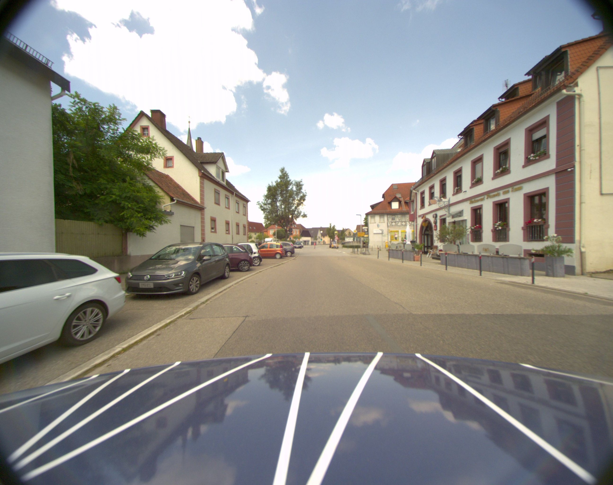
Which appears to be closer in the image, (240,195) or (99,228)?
(99,228)

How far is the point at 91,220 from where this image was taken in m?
9.17

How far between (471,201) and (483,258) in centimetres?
791

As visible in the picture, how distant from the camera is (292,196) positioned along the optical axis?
80.3 feet

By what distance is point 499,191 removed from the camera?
12.6 metres

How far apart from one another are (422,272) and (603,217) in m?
6.94

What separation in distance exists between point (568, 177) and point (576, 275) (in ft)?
13.3

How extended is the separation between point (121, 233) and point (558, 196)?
1989 cm

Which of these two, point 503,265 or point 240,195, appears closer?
point 503,265

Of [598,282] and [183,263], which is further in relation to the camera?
[598,282]

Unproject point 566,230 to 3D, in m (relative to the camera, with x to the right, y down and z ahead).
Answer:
(10.94, -0.63, 9.12)

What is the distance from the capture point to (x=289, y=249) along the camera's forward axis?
22.3 meters

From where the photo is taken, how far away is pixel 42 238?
23.3ft

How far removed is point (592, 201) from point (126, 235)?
67.0 ft

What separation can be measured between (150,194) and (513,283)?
1645 cm

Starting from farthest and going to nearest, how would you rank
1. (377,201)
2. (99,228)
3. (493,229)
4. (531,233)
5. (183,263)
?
(377,201), (493,229), (531,233), (99,228), (183,263)

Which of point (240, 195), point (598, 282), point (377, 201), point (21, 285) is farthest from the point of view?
point (377, 201)

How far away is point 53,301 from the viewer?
297 centimetres

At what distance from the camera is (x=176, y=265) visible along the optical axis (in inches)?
252

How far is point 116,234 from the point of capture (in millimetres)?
10016

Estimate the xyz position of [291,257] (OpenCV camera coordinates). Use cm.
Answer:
(-175, 127, 2255)

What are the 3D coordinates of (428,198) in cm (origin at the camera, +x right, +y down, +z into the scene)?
(1259, -481, 2245)

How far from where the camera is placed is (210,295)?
273 inches
